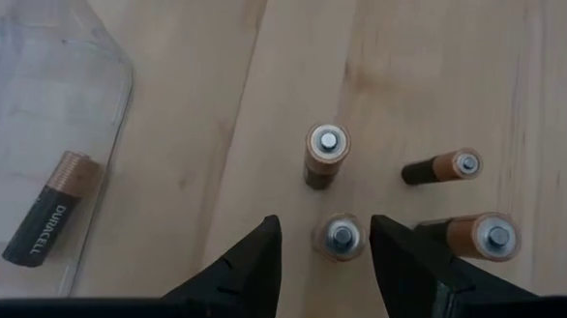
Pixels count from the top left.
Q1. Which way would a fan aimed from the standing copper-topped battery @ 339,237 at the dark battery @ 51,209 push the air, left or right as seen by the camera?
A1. Left.

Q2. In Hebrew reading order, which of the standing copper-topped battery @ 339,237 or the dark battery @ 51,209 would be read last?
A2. The dark battery.

